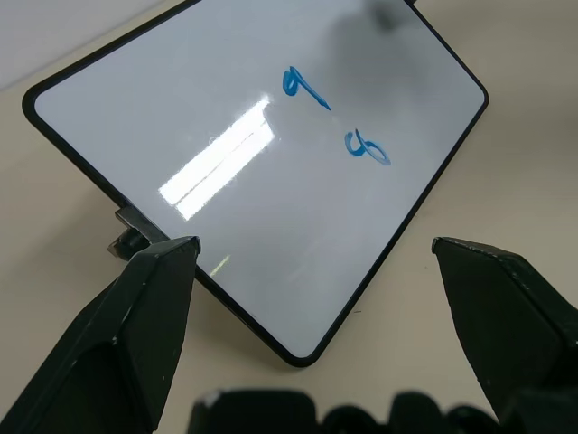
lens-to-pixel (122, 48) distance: 179 mm
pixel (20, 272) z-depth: 239 mm
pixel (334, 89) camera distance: 222 mm
